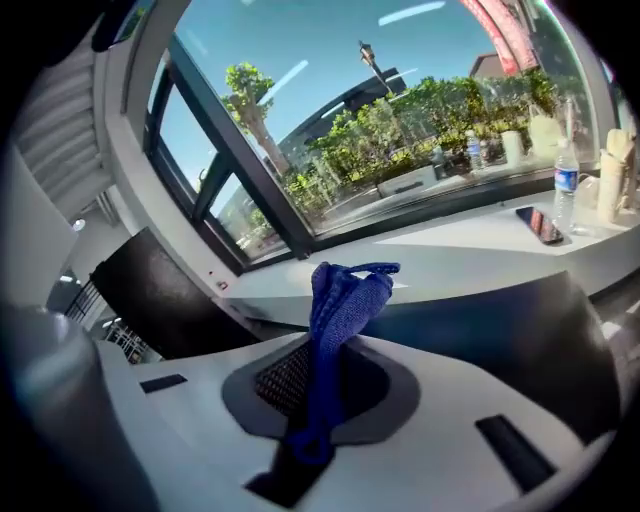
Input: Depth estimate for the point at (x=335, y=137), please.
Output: 21.0 in
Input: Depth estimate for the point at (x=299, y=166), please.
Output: 25.2 in
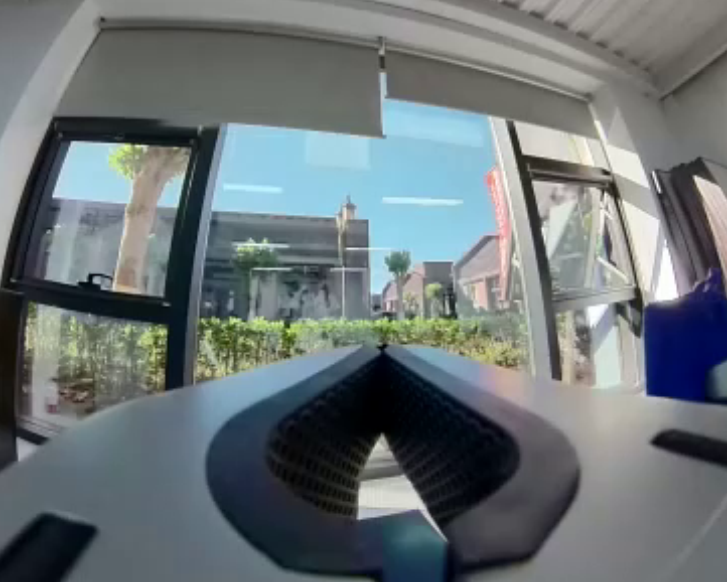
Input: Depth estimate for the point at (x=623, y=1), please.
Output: 40.4 in
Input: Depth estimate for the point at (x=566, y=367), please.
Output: 70.0 in
